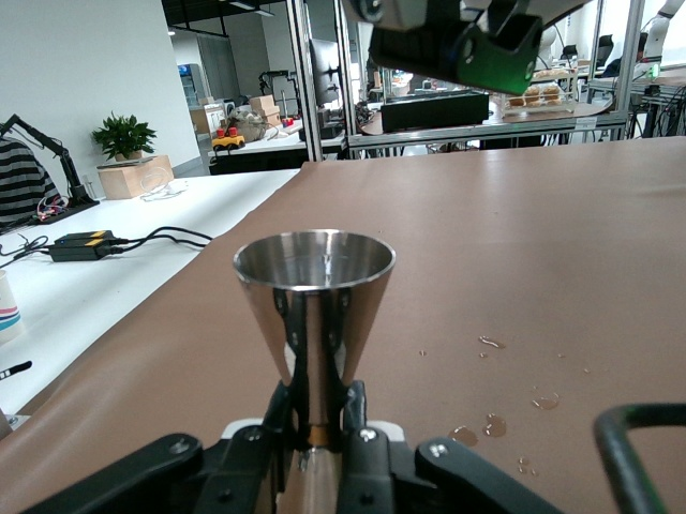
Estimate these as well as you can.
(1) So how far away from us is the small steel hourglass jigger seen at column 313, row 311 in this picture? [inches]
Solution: approx. 4.1 in
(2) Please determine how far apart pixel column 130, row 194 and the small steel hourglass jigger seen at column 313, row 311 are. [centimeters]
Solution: approx. 138.6 cm
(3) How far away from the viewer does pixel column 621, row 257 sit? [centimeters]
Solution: approx. 55.7 cm
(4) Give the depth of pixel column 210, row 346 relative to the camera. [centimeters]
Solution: approx. 47.0 cm
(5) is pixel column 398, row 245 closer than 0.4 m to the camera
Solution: no
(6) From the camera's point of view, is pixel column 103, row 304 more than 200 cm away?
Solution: no
